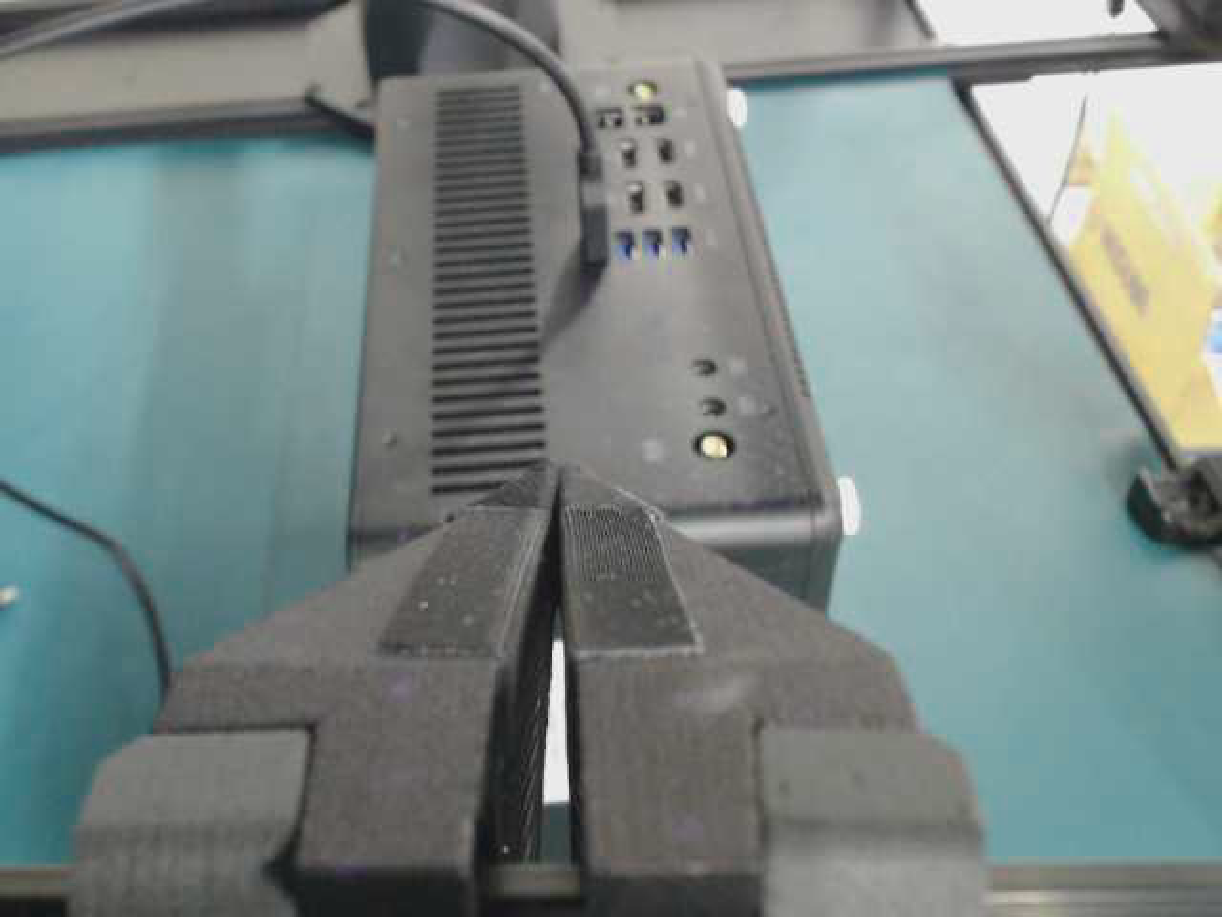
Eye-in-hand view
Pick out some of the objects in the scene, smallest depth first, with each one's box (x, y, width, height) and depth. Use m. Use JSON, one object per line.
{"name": "black cable", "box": [0, 0, 609, 266], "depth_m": 0.345}
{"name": "black cable", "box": [0, 480, 172, 223], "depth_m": 0.517}
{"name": "black plastic clamp", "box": [1128, 457, 94, 91], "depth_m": 0.534}
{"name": "yellow box", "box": [1069, 115, 153, 338], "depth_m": 0.676}

